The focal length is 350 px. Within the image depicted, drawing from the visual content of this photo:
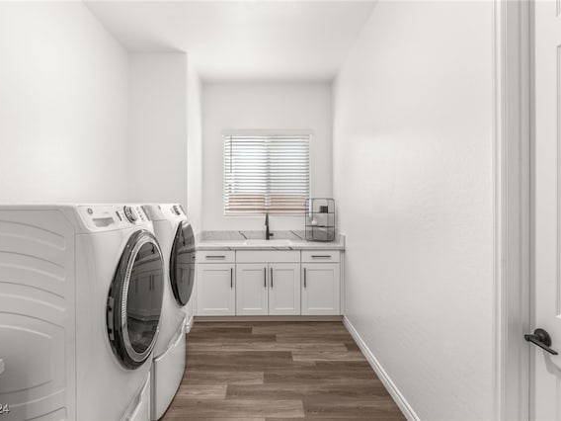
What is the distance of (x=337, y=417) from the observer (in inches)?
79.3

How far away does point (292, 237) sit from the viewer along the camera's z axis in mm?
4249

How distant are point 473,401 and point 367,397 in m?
0.97

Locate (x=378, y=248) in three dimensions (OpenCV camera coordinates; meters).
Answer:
(0.69, 0.27, 2.52)

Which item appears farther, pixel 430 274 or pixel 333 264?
pixel 333 264

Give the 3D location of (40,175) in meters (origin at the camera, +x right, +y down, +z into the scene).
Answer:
(-1.39, -0.20, 2.00)

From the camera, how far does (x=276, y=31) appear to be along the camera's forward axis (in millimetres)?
2899

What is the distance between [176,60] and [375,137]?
2.06m

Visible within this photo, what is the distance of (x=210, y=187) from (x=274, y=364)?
225 cm

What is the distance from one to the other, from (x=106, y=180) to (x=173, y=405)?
1.79m

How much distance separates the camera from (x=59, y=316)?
46.7 inches

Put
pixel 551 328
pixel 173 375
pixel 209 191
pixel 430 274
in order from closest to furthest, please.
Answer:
1. pixel 551 328
2. pixel 430 274
3. pixel 173 375
4. pixel 209 191

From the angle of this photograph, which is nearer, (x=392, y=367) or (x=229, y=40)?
(x=392, y=367)

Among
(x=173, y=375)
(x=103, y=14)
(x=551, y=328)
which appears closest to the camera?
(x=551, y=328)

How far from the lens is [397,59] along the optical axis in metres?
2.14

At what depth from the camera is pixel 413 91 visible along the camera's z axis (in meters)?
1.91

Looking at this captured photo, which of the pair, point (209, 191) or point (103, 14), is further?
point (209, 191)

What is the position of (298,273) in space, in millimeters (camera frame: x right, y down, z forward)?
(185, 642, 3634)

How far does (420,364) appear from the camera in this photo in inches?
72.5

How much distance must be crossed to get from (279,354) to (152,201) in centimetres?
179

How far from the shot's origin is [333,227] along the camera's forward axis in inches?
158

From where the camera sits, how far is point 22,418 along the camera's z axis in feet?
3.91

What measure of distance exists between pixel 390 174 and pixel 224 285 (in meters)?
2.08
